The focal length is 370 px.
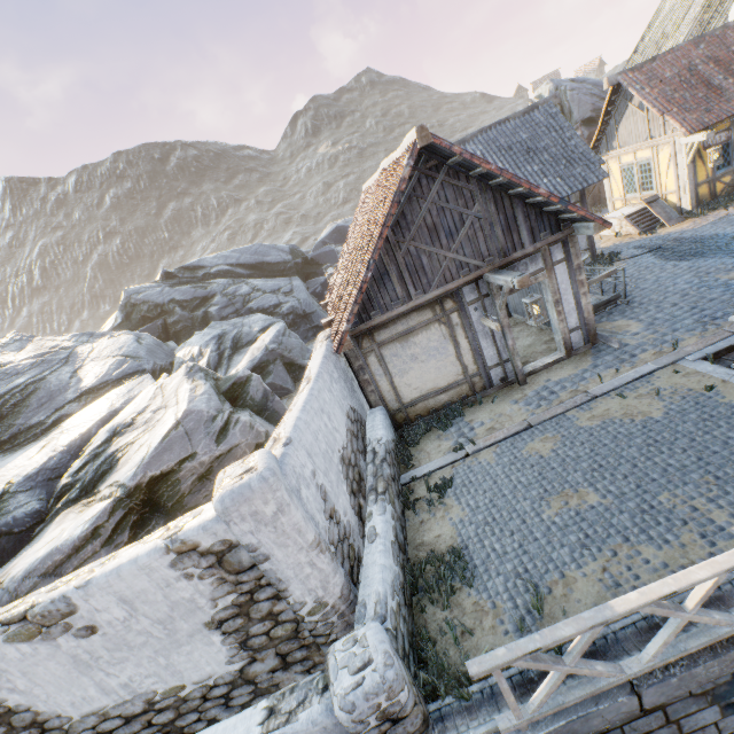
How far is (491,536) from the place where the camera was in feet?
19.2

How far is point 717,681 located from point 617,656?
1.23 metres

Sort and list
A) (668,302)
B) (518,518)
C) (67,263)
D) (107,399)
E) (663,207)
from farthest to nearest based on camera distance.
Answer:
1. (67,263)
2. (663,207)
3. (107,399)
4. (668,302)
5. (518,518)

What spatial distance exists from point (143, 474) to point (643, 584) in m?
8.52

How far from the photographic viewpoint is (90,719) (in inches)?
182

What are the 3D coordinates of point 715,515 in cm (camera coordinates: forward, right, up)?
(477, 453, -193)

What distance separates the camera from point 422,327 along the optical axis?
856 centimetres

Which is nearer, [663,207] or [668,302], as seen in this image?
[668,302]

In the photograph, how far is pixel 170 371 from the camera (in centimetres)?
1705

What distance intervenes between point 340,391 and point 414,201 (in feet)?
13.7

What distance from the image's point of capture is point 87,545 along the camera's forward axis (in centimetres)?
673

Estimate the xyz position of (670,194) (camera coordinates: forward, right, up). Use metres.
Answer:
(14.73, 12.17, 6.93)

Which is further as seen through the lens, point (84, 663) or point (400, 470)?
point (400, 470)

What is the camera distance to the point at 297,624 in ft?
14.9

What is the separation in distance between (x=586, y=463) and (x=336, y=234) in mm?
31966

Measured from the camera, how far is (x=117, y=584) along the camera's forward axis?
401cm

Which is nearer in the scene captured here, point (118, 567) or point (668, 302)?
point (118, 567)

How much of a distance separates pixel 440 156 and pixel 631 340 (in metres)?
6.28

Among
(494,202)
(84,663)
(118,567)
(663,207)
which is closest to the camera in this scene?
(118,567)

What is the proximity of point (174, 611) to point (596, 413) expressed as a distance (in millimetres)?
7619

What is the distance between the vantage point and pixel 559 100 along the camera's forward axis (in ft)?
44.3

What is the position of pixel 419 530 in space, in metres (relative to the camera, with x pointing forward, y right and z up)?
(6.53, 0.93, -2.91)

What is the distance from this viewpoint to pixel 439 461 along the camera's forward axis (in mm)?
7805
